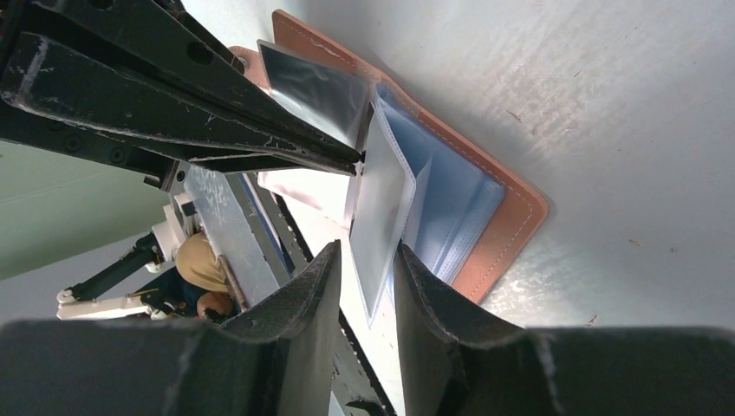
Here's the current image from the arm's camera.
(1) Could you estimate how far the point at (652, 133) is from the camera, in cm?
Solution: 8.7 cm
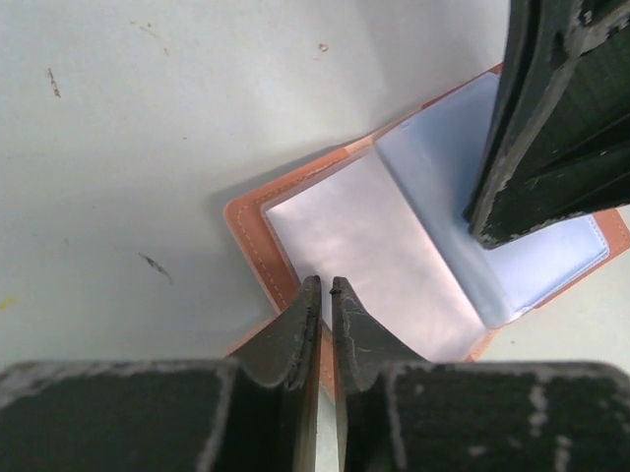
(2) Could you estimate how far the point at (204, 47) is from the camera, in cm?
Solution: 16.8 cm
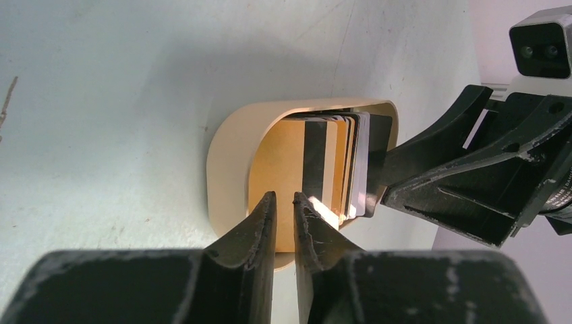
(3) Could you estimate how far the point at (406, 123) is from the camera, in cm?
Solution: 40.9 cm
